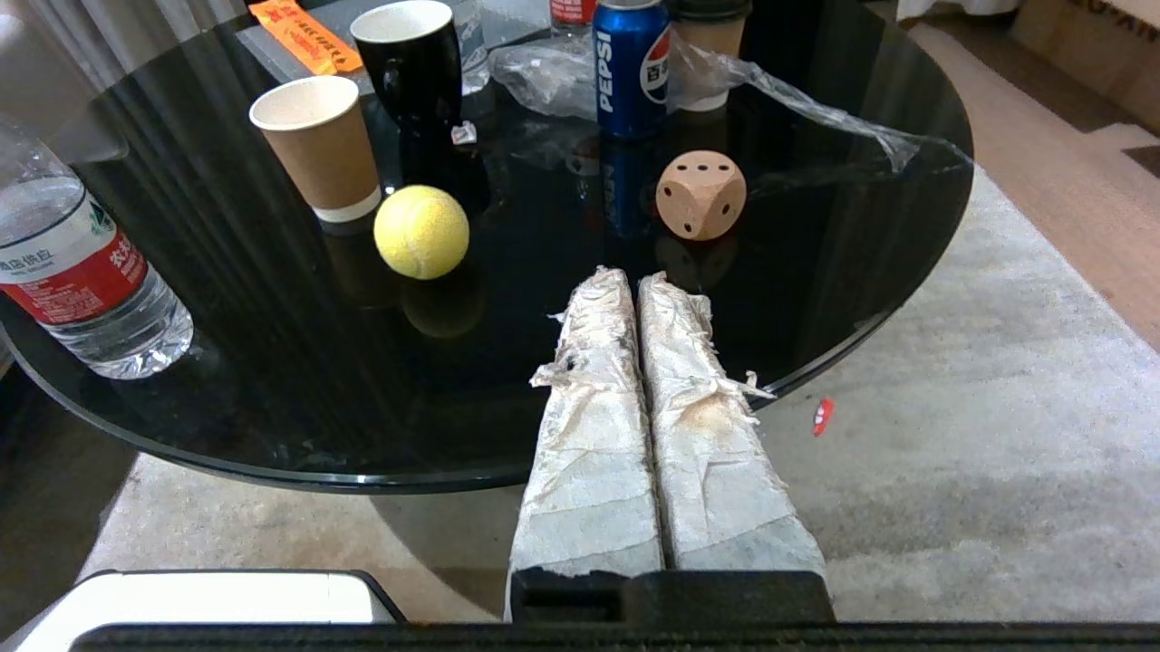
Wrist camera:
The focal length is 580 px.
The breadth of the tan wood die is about 6.8 centimeters.
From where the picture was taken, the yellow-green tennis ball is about 39.6 centimeters away.
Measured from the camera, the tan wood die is 41.5 centimeters away.
